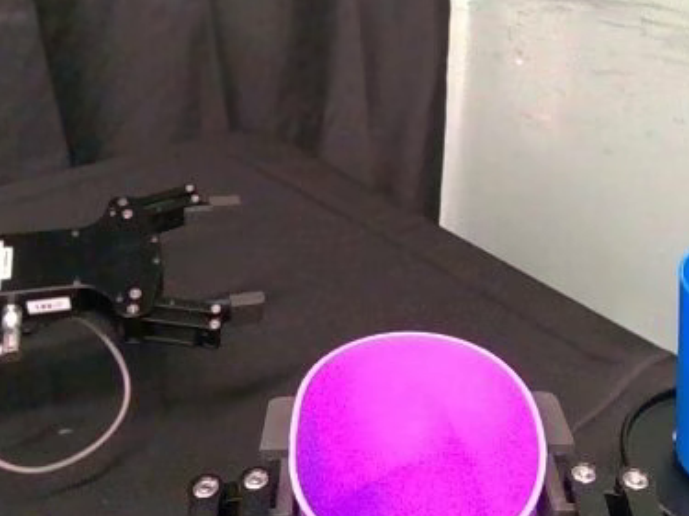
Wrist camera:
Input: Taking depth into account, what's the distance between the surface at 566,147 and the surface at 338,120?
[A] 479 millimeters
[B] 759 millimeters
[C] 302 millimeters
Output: [C] 302 millimeters
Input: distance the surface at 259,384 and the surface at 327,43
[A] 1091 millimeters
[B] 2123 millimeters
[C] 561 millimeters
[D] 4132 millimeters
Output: [C] 561 millimeters
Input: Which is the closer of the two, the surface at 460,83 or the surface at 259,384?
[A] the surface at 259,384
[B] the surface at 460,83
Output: [A] the surface at 259,384
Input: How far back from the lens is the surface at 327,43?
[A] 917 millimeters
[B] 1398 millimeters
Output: [A] 917 millimeters
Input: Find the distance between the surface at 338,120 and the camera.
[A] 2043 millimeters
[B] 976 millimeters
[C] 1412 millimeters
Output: [B] 976 millimeters
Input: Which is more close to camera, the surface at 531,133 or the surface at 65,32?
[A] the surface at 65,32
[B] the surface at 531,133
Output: [A] the surface at 65,32
